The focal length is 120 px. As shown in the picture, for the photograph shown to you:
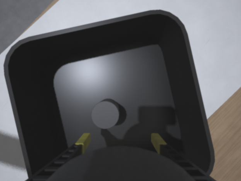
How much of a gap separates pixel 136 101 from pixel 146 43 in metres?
0.10

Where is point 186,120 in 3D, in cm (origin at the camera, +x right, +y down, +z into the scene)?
(9.7, 4.4, 17.2)

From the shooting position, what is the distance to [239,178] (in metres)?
0.21

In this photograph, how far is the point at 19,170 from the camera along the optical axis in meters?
0.20

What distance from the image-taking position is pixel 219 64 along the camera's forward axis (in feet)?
0.67

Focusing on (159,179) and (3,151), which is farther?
(3,151)

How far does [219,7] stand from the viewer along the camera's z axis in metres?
0.20

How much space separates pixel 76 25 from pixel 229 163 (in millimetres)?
358

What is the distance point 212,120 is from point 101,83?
20.3 cm

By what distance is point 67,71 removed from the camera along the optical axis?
0.20 metres

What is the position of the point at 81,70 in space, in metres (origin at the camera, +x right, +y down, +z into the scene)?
(-0.065, -0.034, 0.197)

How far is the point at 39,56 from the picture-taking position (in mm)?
167

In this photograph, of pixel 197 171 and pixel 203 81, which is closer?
pixel 197 171

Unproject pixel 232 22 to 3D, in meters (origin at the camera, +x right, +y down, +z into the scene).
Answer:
(0.196, -0.120, 0.204)

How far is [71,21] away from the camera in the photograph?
19.9 centimetres

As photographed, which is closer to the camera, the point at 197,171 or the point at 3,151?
the point at 197,171

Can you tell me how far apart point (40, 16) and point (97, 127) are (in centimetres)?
21.2

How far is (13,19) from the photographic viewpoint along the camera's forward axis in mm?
872

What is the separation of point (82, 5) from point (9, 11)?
1110 mm

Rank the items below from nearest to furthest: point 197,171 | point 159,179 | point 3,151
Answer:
point 159,179 < point 197,171 < point 3,151

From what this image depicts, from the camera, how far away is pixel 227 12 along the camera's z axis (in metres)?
0.20

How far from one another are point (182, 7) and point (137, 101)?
0.18m

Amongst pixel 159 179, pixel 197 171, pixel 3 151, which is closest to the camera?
pixel 159 179
